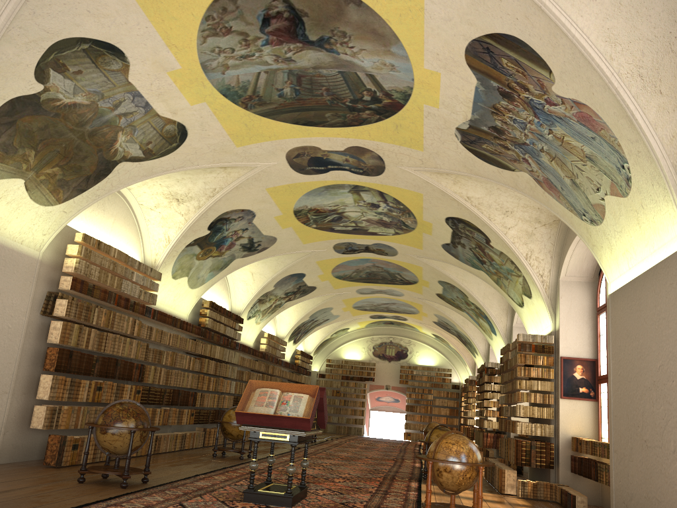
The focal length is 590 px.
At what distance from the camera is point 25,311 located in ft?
38.3

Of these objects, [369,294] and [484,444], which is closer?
[484,444]

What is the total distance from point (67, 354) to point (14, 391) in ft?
3.82

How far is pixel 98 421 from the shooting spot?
33.8ft

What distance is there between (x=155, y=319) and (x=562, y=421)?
10.8 m

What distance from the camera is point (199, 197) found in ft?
50.8

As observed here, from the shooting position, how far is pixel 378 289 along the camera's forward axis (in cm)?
2896

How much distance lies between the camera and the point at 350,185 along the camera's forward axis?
15865 millimetres

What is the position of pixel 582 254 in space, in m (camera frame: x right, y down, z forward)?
(5.86, -0.26, 14.05)

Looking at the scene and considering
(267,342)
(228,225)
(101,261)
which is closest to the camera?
(101,261)

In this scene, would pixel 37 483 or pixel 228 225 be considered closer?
pixel 37 483

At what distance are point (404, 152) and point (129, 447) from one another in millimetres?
8192

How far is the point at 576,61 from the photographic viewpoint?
7.52 metres

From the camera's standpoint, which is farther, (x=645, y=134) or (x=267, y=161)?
(x=267, y=161)

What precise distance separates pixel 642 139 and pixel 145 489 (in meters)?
9.18

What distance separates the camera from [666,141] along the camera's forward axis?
7371 mm

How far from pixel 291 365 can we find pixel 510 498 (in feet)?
68.0

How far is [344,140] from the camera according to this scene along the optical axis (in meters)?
13.2

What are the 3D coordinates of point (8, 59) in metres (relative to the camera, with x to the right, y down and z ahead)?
(-4.95, -3.09, 8.81)

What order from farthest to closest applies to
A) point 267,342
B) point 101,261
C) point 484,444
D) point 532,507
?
point 267,342, point 484,444, point 101,261, point 532,507

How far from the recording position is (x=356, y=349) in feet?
134

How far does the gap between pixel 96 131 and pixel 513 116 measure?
7.59 meters

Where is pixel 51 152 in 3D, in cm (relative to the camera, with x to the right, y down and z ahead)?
(-529, -209, 1082)
